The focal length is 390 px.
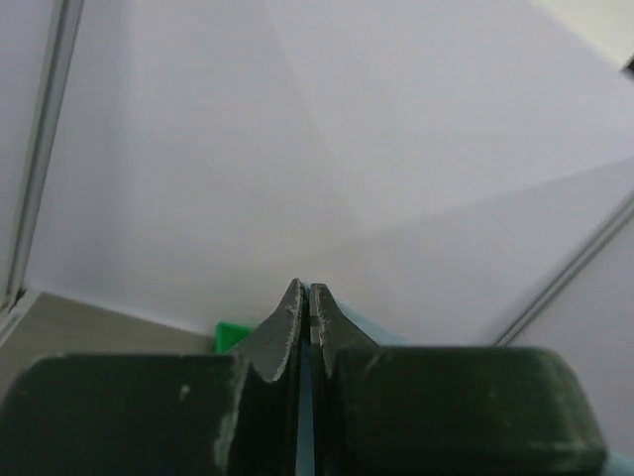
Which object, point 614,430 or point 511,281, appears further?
point 511,281

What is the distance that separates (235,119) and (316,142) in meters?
0.155

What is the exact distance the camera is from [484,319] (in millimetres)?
1070

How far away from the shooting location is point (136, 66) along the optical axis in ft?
2.077

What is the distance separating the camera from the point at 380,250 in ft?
2.951

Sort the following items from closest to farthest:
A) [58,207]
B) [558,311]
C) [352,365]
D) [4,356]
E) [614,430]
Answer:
[352,365] < [4,356] < [58,207] < [614,430] < [558,311]

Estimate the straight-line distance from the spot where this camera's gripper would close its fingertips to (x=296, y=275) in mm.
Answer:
759

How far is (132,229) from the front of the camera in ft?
2.580

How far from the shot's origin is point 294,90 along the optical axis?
68.4cm

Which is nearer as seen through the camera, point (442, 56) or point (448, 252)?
point (442, 56)

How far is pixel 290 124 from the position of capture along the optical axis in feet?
2.354

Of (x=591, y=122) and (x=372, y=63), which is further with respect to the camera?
(x=591, y=122)

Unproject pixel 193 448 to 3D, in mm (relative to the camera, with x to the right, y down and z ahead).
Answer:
(-9, 16, 29)

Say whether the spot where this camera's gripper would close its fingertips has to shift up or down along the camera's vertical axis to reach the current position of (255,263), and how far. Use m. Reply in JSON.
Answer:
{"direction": "down", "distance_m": 0.033}

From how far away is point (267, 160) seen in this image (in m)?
0.749

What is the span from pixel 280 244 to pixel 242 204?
125 millimetres

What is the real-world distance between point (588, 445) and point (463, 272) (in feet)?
3.292

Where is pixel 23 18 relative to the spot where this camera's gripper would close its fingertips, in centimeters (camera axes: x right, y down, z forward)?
(-38.9, -31.3, 36.4)

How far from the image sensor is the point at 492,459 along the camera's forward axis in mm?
29

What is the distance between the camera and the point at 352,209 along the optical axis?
0.833 m

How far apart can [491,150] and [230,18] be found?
0.555 meters

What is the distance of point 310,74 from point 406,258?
47.0cm

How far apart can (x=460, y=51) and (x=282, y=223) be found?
0.465 m

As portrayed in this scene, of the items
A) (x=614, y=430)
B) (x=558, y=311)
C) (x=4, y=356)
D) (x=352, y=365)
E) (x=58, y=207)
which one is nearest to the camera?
(x=352, y=365)

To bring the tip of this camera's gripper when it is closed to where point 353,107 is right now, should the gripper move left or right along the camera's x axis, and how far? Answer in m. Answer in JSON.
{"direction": "right", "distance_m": 0.068}

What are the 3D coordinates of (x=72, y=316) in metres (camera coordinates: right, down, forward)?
(-0.507, 0.158, 0.796)

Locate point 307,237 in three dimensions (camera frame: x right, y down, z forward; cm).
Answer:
(-2.3, -0.6, 85.3)
